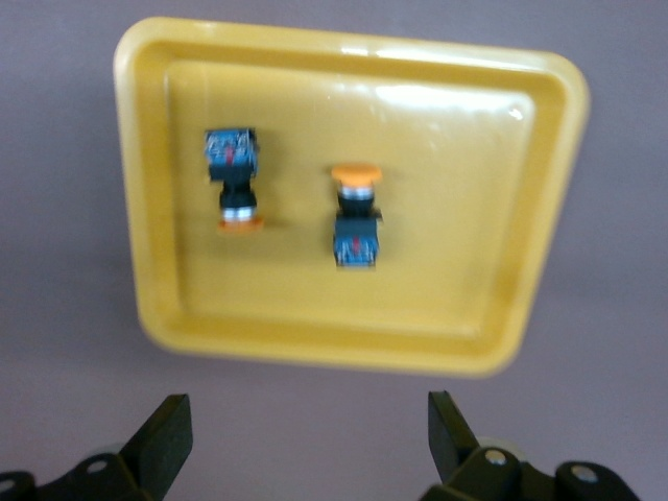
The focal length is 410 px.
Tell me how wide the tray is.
33.2 cm.

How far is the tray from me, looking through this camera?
33.7 cm.

